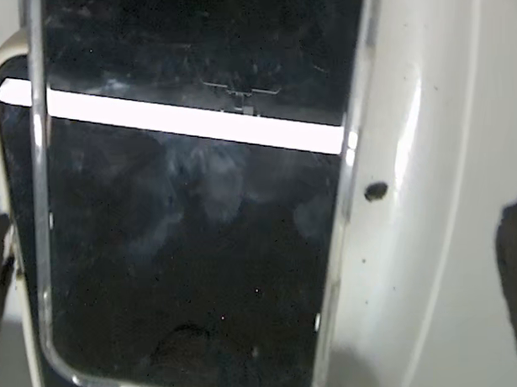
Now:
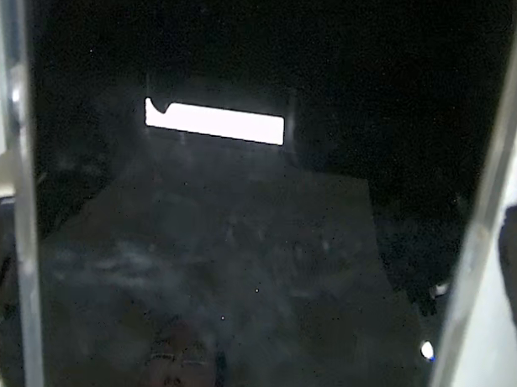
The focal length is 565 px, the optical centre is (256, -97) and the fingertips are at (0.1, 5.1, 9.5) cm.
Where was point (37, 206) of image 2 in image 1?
[43, 44]
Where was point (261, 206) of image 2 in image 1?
[207, 37]
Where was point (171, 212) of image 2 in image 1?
[142, 46]
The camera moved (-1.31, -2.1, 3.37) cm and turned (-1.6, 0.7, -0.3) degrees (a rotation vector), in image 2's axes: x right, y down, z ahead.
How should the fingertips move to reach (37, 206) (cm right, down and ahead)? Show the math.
Same point in image 1: (43, 44)
Lens distortion: small
With the camera's turn undone = (43, 44) rotated by (1.6, -0.7, 0.3) degrees = (36, 27)
Shift in y = 27 - 206 = -179 px
Pixels from centre = 27 - (-97) = 124 px
Depth = (focal length × move down - pixels from centre × move ahead) / shift = (565 × (-2.1) - 124 × 3.37) / (-179) = (-1186.5 - 417.88) / (-179) = -1604.38 / (-179) = 9.0 cm
Right of the camera ≈ -3.5 cm
Down from the camera ≈ 4.5 cm
From the fingertips = (right, down, depth) - fingertips = (-3.5, 4.5, 9.0) - (0.1, 5.1, 9.5) = (-3.6, -0.6, -0.5) cm
Between the fingers? maybe
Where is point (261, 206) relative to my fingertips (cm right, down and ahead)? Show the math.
Same point in image 1: (207, 37)
Lens distortion: small
With the camera's turn undone = (207, 37) rotated by (1.6, -0.7, 0.3) degrees = (200, 20)
Shift in y = 20 - 206 = -186 px
Pixels from centre = 20 - (-97) = 117 px
Depth = (focal length × move down - pixels from centre × move ahead) / shift = (565 × (-2.1) - 117 × 3.37) / (-186) = (-1186.5 - 394.29) / (-186) = -1580.79 / (-186) = 8.5 cm
Right of the camera ≈ 0.1 cm
Down from the camera ≈ 4.3 cm
From the fingertips = (right, down, depth) - fingertips = (0.1, 4.3, 8.5) - (0.1, 5.1, 9.5) = (0.0, -0.8, -1.0) cm
Between the fingers? maybe
